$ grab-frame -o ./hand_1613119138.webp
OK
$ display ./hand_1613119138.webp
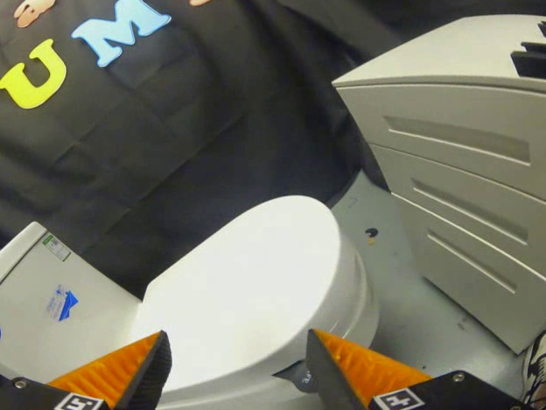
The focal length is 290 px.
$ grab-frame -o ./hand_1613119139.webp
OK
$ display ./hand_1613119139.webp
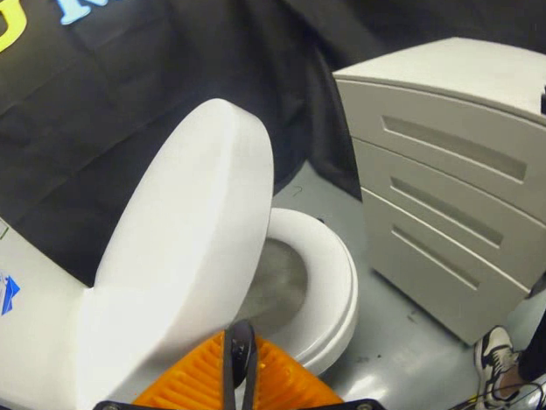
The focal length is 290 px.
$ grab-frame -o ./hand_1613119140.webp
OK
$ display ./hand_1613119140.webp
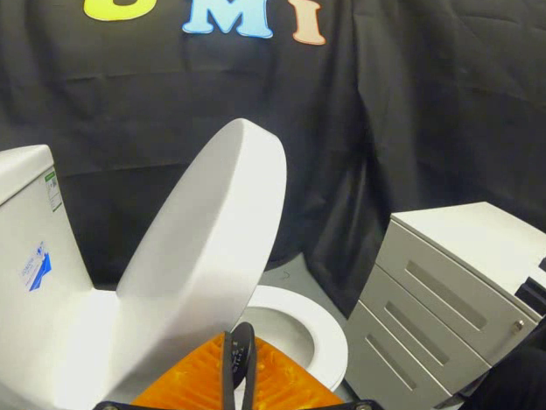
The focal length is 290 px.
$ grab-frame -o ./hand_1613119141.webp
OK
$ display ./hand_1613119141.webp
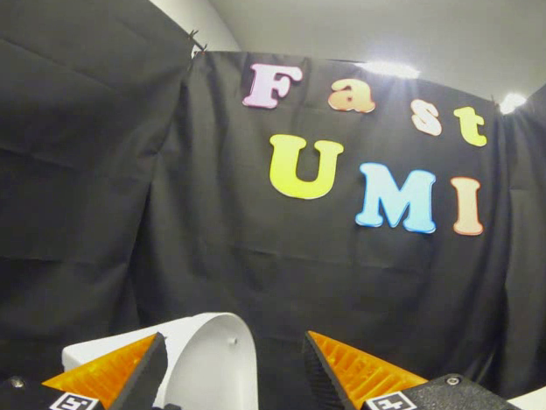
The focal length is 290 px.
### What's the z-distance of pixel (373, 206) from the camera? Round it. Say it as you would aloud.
forty-five inches

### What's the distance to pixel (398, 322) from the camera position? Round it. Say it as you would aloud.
thirty-eight inches

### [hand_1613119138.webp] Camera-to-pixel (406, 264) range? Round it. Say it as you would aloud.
twenty-seven inches

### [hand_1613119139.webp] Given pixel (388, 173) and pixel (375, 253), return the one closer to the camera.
pixel (388, 173)

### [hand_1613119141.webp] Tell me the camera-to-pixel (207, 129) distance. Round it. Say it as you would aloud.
fifty-one inches

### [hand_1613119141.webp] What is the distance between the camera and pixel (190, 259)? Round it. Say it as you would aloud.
forty-four inches

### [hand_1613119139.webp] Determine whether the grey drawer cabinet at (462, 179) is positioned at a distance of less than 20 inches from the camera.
yes

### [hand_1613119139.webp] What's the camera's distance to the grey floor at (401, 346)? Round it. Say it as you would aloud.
twenty inches

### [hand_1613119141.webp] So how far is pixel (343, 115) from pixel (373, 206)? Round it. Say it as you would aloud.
twenty-two inches

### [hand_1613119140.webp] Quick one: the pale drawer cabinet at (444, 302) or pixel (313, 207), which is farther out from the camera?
pixel (313, 207)

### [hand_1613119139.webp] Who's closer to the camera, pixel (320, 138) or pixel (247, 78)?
pixel (247, 78)

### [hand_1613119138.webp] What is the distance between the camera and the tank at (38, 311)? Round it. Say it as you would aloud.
eleven inches

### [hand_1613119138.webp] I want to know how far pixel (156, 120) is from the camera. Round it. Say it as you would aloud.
thirty-seven inches

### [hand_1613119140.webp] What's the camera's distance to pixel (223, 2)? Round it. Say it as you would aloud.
thirty-three inches

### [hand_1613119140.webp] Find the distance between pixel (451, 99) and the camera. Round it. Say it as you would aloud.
thirty-two inches

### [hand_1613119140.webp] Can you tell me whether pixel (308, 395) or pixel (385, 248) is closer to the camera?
pixel (308, 395)

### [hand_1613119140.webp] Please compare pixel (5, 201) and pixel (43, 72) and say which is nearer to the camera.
pixel (5, 201)

